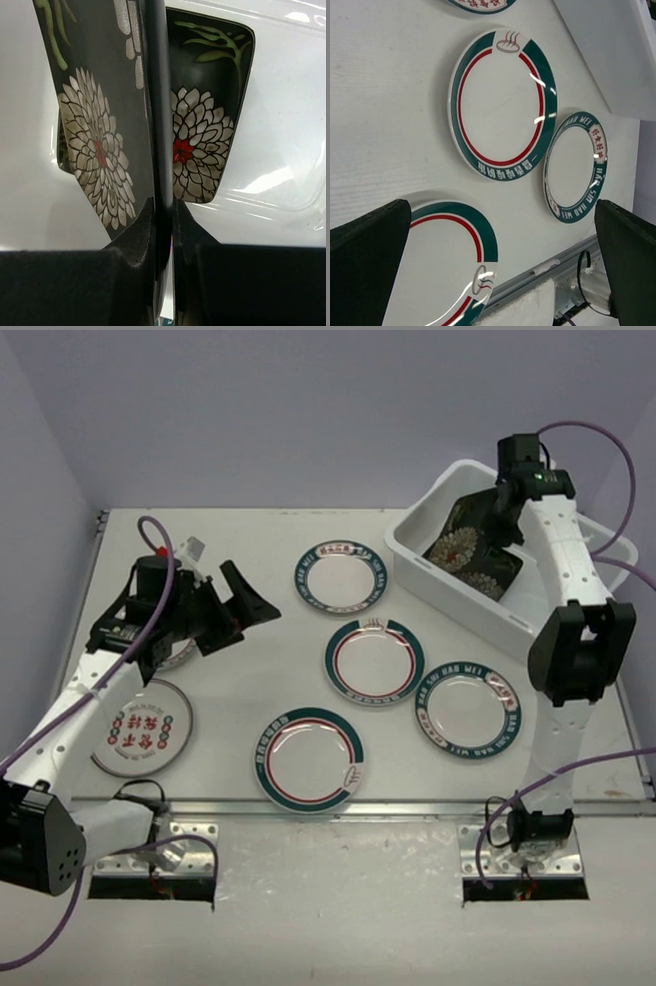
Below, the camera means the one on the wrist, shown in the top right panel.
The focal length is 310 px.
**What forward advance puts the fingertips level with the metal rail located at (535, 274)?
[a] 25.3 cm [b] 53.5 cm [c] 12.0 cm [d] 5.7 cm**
c

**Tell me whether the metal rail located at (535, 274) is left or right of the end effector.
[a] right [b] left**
a

